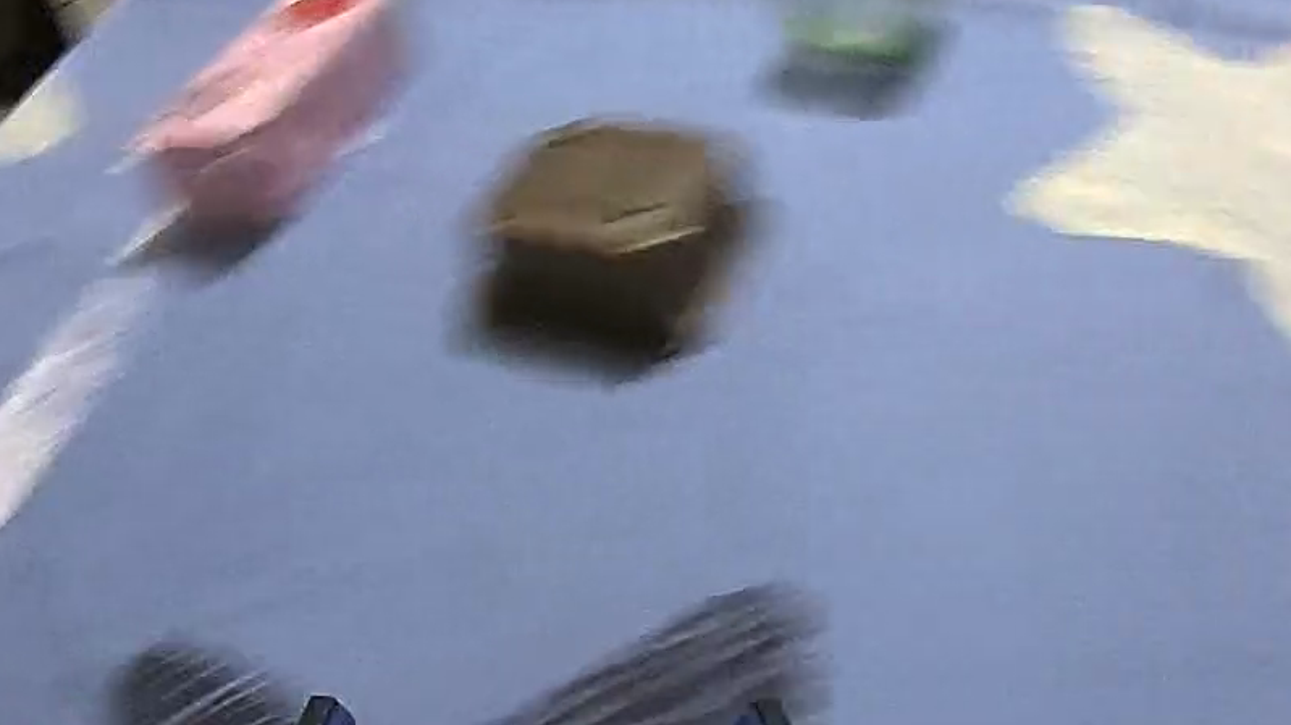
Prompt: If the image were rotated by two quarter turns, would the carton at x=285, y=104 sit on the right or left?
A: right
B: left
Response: A: right

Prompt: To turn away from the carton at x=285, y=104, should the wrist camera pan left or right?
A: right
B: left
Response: A: right

